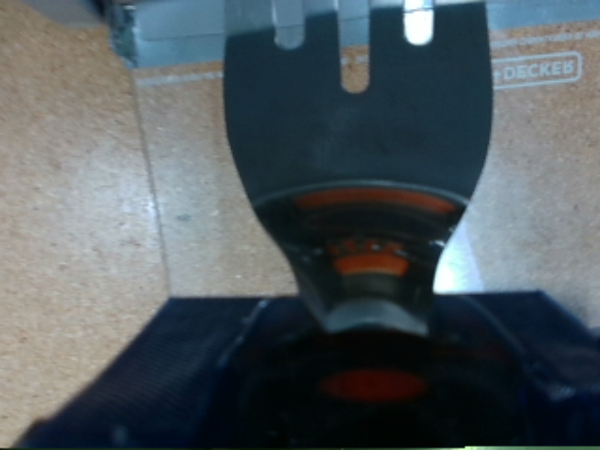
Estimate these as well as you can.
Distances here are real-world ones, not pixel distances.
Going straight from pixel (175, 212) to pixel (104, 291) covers 5.4 centimetres.
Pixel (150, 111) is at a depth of 28.2 centimetres.
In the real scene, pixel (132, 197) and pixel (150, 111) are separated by 4.4 centimetres, point to point.
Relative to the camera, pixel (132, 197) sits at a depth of 28.7 centimetres.
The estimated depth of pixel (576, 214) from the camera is 28.9 centimetres.
